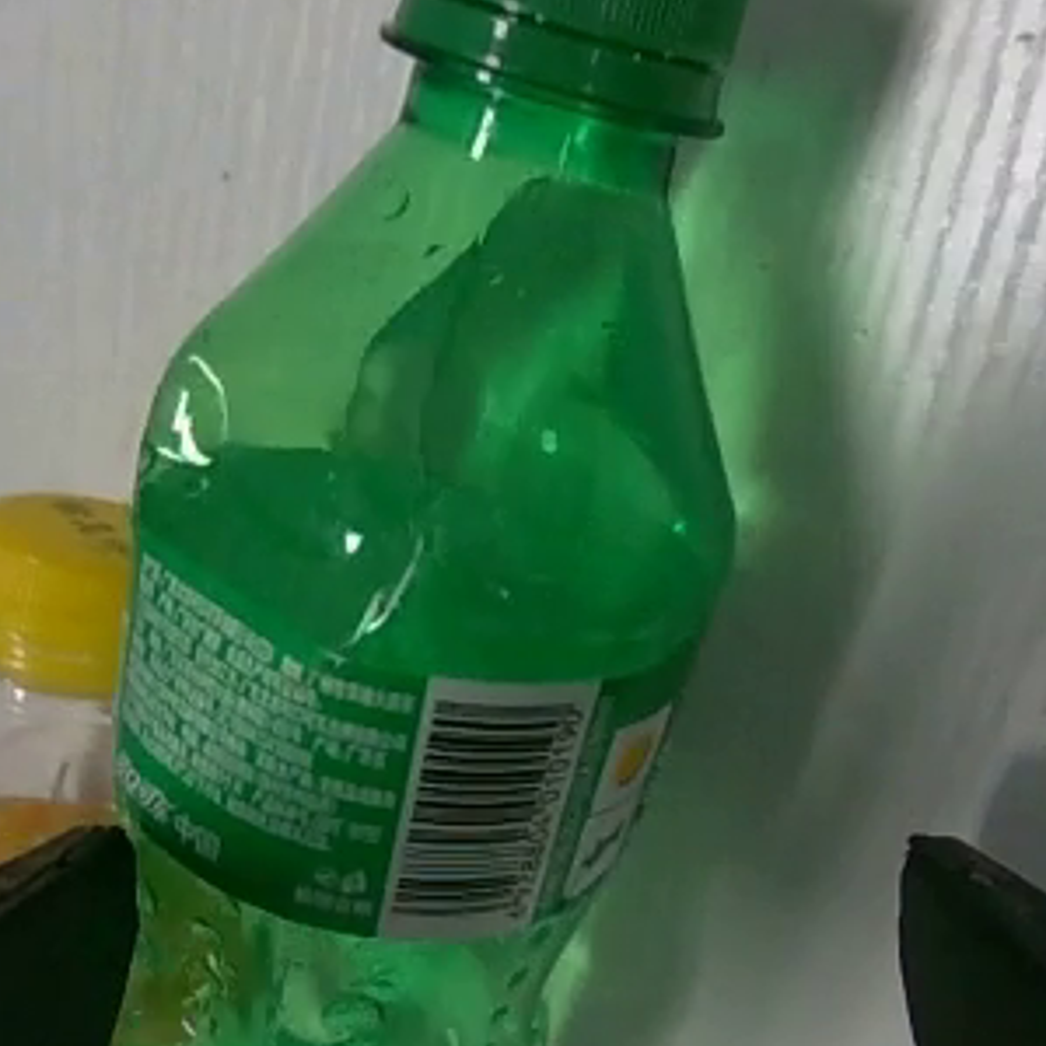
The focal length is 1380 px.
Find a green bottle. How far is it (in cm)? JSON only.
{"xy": [435, 516], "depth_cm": 11.9}
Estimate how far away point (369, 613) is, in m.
0.120
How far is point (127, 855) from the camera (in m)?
0.148
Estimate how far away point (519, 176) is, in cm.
11.7
